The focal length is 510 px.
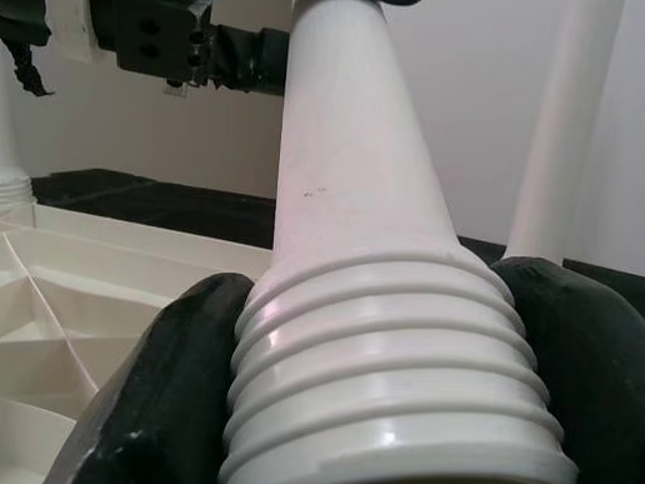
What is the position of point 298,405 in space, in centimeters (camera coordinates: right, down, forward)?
(-0.3, 1.9, 5.8)

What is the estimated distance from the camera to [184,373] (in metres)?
0.064

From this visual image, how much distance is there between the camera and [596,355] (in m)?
0.062

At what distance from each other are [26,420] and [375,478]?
22.3cm

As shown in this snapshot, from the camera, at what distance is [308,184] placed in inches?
3.51

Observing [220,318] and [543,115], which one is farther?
[543,115]

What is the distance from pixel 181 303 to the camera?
0.075 m

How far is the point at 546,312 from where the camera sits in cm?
7.0

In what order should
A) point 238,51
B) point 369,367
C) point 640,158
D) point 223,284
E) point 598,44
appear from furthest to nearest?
point 640,158
point 598,44
point 238,51
point 223,284
point 369,367

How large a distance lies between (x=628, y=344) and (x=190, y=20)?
0.458 ft

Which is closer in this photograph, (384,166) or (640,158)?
(384,166)

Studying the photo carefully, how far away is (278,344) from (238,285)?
2.2 cm

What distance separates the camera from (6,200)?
445mm

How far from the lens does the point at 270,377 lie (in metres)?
0.062

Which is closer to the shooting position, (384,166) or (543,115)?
(384,166)

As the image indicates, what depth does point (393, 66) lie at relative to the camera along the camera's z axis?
12.6 cm

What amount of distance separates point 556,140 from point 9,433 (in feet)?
1.024

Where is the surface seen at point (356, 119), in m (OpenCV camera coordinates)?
(0.007, -0.024, 0.099)

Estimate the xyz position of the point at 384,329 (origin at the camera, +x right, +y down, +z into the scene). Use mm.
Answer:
(7, 10, 60)

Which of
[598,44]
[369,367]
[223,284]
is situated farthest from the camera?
[598,44]

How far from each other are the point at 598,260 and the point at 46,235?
486 mm

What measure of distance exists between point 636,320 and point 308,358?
43 mm

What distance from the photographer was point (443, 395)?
56mm
